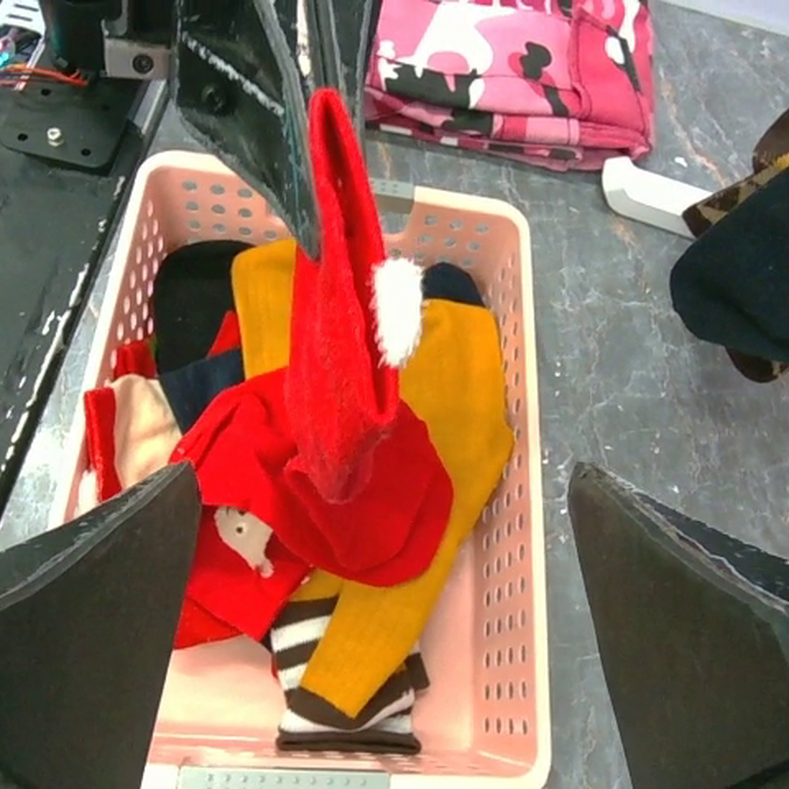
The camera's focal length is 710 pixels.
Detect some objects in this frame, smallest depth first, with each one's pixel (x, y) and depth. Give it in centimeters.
- brown striped sock: [309, 722]; 32.4 cm
- pink plastic basket: [482, 722]; 34.6 cm
- mustard yellow sock: [454, 382]; 38.0 cm
- black sock: [193, 293]; 39.6 cm
- pink camouflage cloth: [553, 84]; 51.5 cm

